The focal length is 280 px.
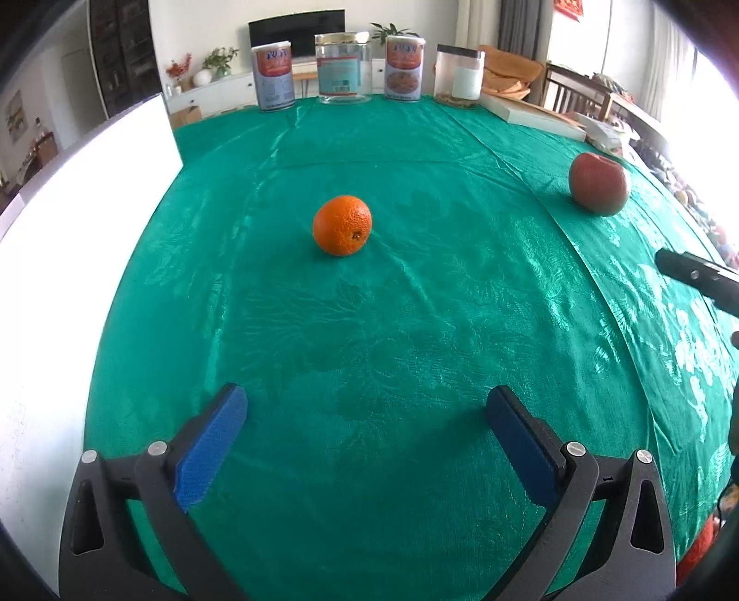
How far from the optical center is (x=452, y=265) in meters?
0.157

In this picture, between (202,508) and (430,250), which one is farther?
(430,250)

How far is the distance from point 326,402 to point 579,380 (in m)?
0.126

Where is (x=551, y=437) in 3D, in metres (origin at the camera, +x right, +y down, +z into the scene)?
(0.058, 0.041, 0.068)

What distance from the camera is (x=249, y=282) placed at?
0.487 ft

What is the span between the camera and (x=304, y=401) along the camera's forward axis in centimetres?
11.1

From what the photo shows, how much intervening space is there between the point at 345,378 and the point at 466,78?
1.617ft

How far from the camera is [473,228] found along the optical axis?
0.177 m

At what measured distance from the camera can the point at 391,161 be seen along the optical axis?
234mm

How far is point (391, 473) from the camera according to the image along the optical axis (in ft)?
0.310

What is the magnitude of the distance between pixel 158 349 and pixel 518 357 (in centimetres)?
18.5

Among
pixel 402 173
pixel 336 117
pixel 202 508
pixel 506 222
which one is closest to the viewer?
pixel 202 508

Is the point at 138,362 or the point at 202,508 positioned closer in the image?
the point at 202,508

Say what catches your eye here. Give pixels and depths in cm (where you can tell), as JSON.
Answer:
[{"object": "green tablecloth", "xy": [416, 324], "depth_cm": 13.4}, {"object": "apple", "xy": [598, 184]}, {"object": "orange", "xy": [342, 225], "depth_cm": 14.0}, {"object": "white board", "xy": [69, 222]}, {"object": "white-filled jar", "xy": [460, 74], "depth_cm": 33.4}, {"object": "glass jar", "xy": [342, 67]}]

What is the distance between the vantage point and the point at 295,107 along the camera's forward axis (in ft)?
1.192

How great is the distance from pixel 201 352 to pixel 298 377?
5.3 centimetres

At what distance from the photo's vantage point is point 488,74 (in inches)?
57.25

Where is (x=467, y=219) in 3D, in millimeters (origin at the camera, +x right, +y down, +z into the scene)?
(70, -60, 183)
